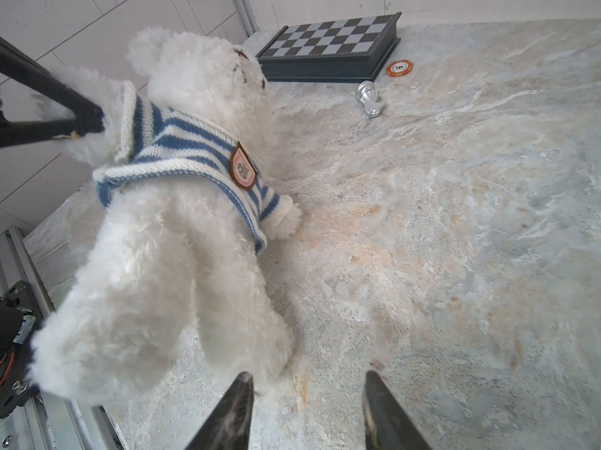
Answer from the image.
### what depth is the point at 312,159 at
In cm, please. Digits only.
36.6

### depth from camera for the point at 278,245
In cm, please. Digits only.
30.0

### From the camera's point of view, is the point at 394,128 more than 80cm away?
no

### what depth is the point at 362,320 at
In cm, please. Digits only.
22.5

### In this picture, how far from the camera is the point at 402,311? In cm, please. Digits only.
21.9

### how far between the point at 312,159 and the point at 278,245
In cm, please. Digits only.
13.6

